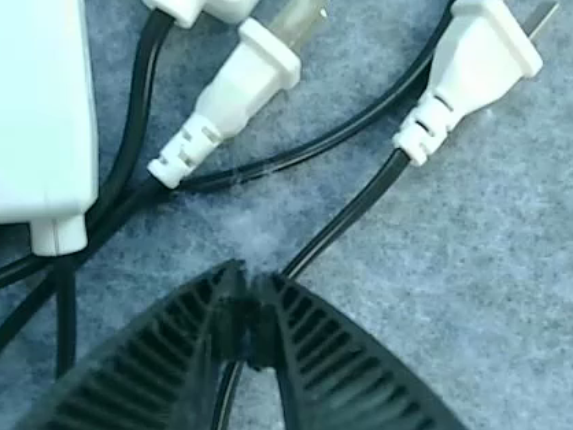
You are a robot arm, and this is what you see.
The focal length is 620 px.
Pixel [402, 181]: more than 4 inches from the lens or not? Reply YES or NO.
YES
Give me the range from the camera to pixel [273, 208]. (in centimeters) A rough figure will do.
Maybe 14 centimeters.
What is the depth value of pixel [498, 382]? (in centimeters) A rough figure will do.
That's 14 centimeters.
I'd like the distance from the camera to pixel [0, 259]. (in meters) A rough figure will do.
Its depth is about 0.13 meters.
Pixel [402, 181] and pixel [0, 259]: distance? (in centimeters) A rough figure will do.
About 9 centimeters.
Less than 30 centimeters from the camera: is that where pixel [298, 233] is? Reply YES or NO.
YES
